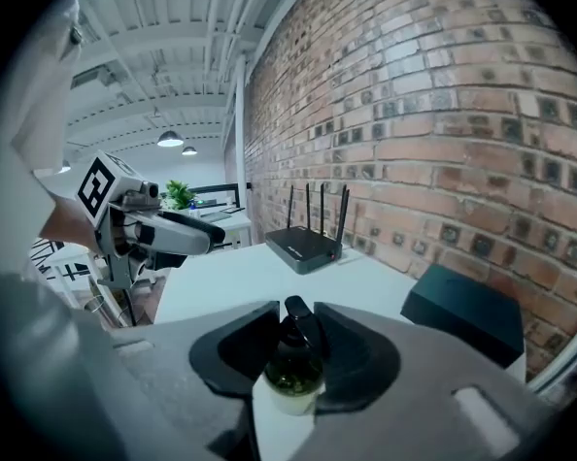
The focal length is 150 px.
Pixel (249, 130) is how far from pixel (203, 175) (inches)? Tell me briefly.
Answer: Just about 152.7 in.
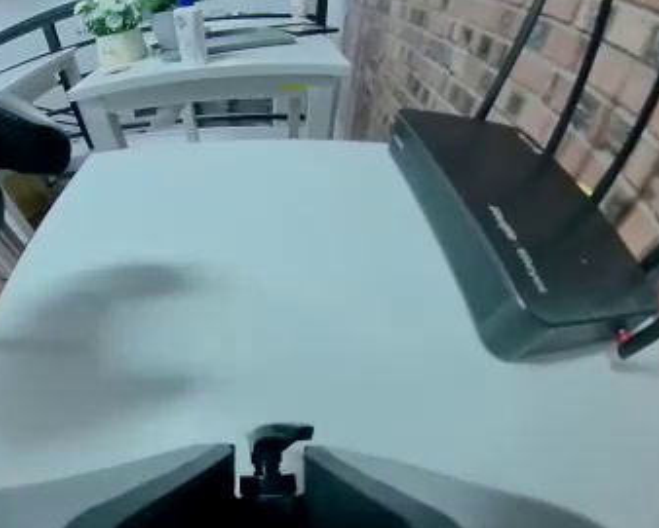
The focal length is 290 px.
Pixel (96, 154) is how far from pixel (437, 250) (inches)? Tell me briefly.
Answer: Just about 14.7 in.
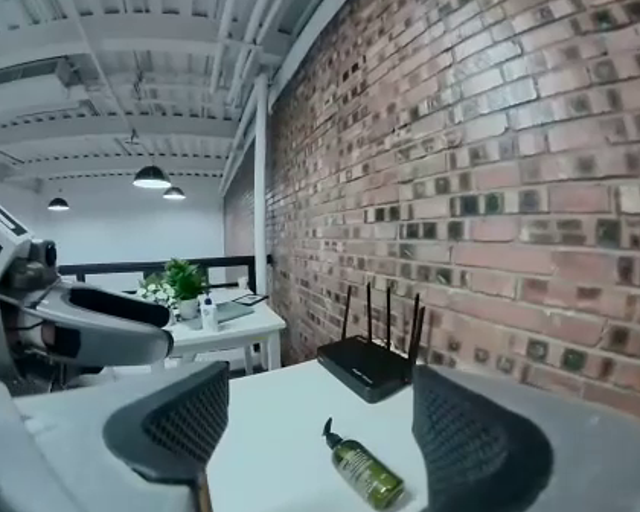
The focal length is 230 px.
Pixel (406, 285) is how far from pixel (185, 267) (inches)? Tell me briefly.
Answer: Just about 36.0 in.
